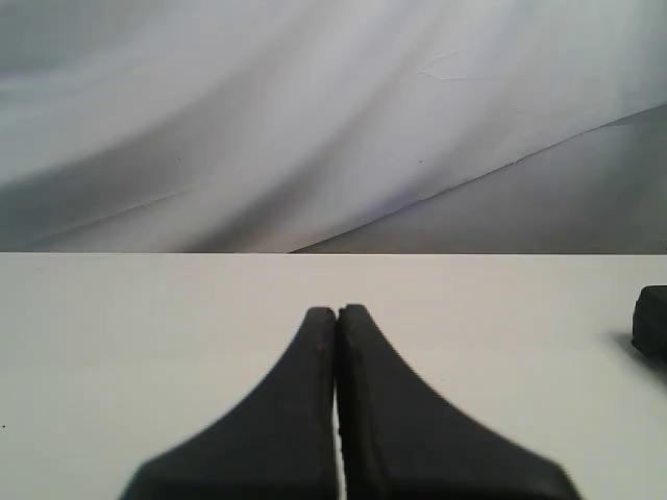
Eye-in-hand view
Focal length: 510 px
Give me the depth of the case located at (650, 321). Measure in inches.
17.9 inches.
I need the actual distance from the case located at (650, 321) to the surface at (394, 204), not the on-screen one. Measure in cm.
54.9 centimetres.
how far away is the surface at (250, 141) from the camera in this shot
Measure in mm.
909 millimetres.
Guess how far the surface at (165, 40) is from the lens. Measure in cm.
86.6 centimetres.
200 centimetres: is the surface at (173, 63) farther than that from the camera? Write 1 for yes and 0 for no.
0
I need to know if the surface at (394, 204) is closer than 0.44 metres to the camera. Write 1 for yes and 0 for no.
0
